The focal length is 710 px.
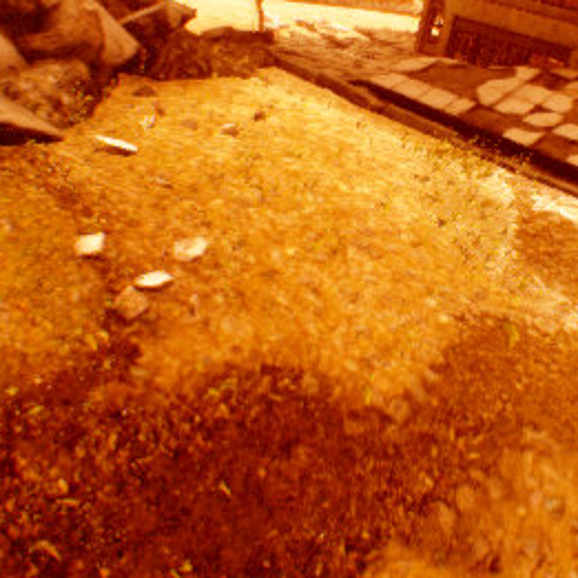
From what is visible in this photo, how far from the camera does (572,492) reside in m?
8.37

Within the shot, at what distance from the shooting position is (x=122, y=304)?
8.14 m

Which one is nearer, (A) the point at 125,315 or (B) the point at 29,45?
(A) the point at 125,315

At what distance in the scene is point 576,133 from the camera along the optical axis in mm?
16500

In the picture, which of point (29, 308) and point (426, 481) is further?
point (426, 481)

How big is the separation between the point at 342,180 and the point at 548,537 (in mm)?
5899

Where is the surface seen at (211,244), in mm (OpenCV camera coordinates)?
(-892, -615, 9085)

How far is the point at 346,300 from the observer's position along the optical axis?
9.41 meters

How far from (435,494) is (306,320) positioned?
8.12 ft

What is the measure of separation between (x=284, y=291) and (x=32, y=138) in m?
3.77

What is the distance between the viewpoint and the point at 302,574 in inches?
302

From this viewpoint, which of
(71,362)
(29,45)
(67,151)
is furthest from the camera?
(29,45)

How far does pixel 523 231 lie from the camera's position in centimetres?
1332

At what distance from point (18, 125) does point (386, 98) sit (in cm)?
1242

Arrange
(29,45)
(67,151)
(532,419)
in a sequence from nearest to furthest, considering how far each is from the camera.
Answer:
(532,419) → (67,151) → (29,45)

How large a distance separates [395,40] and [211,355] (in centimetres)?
2699

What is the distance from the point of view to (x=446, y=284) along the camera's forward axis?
10.3 metres

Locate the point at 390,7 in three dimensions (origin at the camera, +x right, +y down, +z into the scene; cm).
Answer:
(662, -1840, 4347)

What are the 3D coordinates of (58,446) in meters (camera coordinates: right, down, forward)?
(-1.96, 1.30, 7.15)

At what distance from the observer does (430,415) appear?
28.4 feet

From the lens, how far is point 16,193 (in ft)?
28.2

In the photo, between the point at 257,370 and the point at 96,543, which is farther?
the point at 257,370

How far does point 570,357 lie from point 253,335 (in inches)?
177
